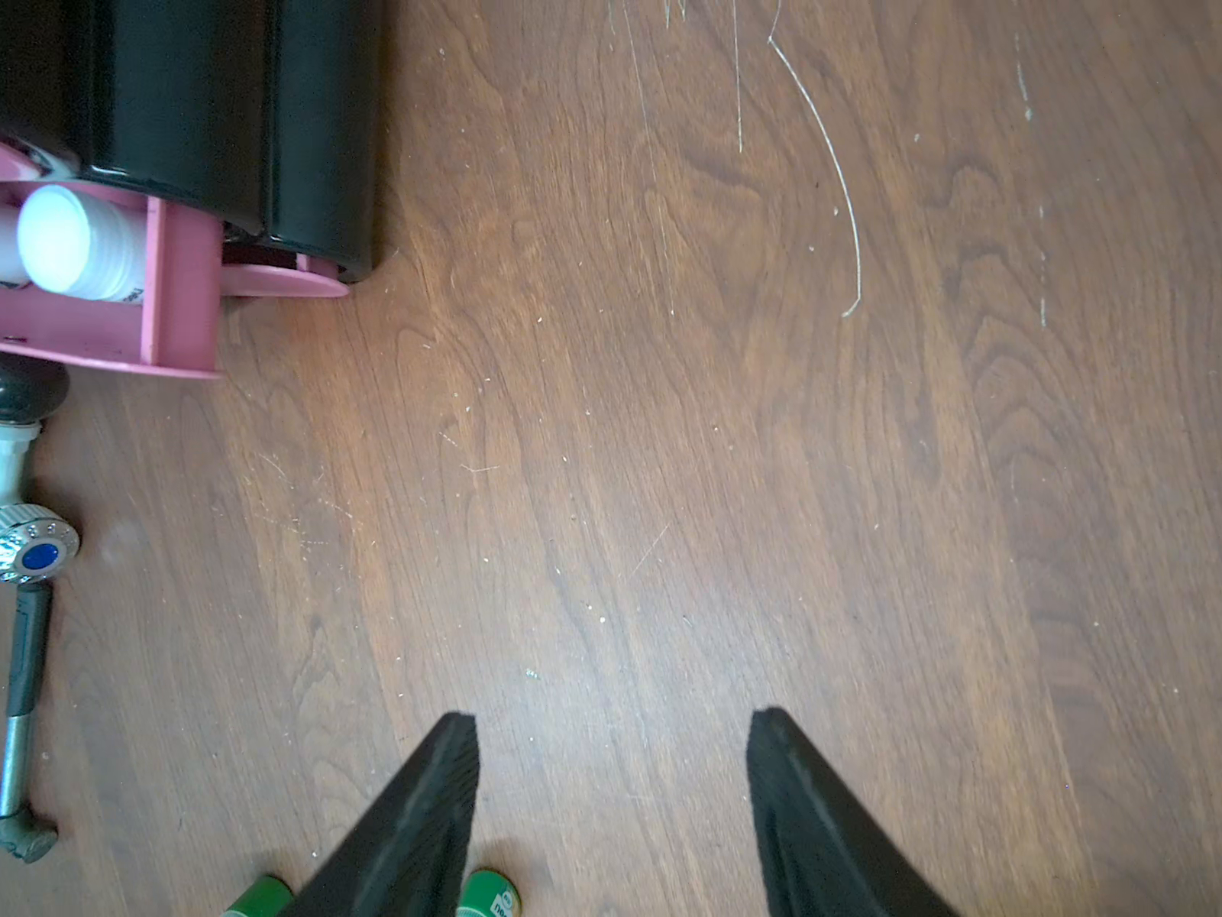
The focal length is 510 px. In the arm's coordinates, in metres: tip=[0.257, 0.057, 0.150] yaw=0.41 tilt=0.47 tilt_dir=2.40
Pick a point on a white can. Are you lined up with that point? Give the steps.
White can: at (84, 240)
Where the gripper would land: (687, 562)
Error right in the image ≈ -0.209 m
Error up in the image ≈ 0.116 m
Image right, in the arm's axes = (cos(yaw), sin(yaw)) = (cos(0.41), sin(0.41)) = (0.917, 0.399)
Image up, in the arm's axes = (-sin(yaw), cos(yaw)) = (-0.399, 0.917)
Move = error right · image right + error up · image up = -0.209 · (0.917, 0.399) + 0.116 · (-0.399, 0.917) = (-0.238, 0.023) m
Target = tip + move = (0.257, 0.057) + (-0.238, 0.023) = (0.019, 0.080) m
Distance to move = √((-0.238)² + 0.023²) = 0.239 m
Lined up (within 0.02 m)? 0.239 ≥ 0.02, so no
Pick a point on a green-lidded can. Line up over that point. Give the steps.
Green-lidded can: at (267, 886)
Where the gripper would land: (687, 562)
Error right in the image ≈ -0.235 m
Error up in the image ≈ -0.189 m
Image right, in the arm's axes = (cos(yaw), sin(yaw)) = (cos(0.41), sin(0.41)) = (0.917, 0.399)
Image up, in the arm's axes = (-sin(yaw), cos(yaw)) = (-0.399, 0.917)
Move = error right · image right + error up · image up = -0.235 · (0.917, 0.399) + (-0.189) · (-0.399, 0.917) = (-0.140, -0.267) m
Target = tip + move = (0.257, 0.057) + (-0.140, -0.267) = (0.117, -0.210) m
Distance to move = √((-0.140)² + (-0.267)²) = 0.301 m
Lined up before the move (within 0.02 m)? 0.301 ≥ 0.02, so no
